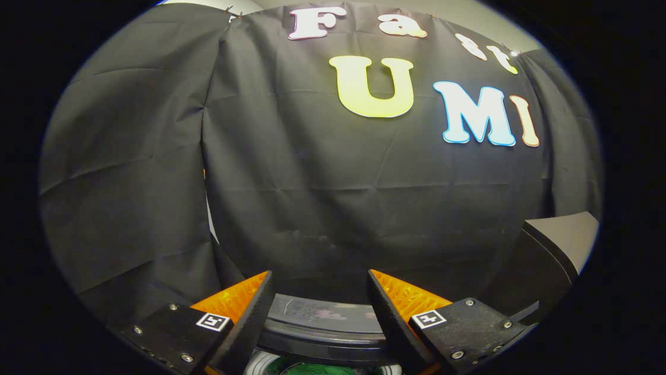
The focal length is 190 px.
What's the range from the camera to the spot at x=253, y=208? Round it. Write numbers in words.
Sixty-one centimetres
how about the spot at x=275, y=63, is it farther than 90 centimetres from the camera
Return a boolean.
False
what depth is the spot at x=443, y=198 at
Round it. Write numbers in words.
Sixty-four centimetres
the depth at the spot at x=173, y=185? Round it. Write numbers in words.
Forty-five centimetres
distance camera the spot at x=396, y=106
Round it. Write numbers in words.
Sixty-two centimetres
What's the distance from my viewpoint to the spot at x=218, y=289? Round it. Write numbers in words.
Fifty-four centimetres
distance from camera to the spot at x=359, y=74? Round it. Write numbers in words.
Sixty-one centimetres
